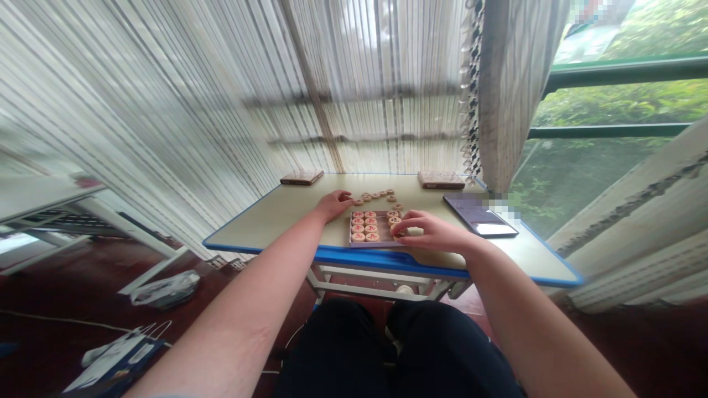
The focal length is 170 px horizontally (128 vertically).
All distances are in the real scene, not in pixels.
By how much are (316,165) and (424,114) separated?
419 millimetres

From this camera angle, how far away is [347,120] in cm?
49.0

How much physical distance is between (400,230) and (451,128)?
1.387 ft

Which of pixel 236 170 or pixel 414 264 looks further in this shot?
pixel 236 170

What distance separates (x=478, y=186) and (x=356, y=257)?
45.5 cm

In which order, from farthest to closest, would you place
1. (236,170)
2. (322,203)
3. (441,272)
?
(236,170) > (322,203) > (441,272)

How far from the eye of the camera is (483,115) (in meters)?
0.360

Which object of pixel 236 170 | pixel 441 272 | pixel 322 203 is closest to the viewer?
pixel 441 272

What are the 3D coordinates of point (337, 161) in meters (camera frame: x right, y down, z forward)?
(-0.064, -0.179, 0.642)

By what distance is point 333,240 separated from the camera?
1.134ft

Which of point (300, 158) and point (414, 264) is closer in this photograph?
point (414, 264)

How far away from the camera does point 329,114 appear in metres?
0.510

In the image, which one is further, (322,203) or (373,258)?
(322,203)

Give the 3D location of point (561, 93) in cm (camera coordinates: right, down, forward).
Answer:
(287.5, -190.8, 239.0)

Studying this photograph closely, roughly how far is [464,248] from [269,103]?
2.138 ft

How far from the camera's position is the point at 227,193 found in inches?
27.52

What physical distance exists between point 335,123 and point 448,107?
1.026 ft

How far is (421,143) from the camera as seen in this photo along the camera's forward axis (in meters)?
0.535

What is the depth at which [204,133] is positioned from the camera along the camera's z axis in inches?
20.37

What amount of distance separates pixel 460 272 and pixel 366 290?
61.6 cm

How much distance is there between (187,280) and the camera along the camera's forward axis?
1044 millimetres

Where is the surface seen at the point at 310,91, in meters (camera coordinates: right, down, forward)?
(-0.118, -0.374, 0.458)

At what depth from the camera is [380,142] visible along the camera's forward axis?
1.774 ft
